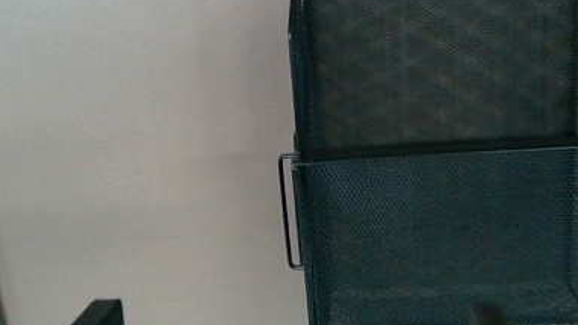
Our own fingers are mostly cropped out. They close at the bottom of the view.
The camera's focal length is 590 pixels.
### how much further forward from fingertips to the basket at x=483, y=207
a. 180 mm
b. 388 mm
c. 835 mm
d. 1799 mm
b

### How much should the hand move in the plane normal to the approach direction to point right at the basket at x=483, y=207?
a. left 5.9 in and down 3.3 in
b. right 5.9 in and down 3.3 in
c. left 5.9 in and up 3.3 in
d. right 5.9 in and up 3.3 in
b

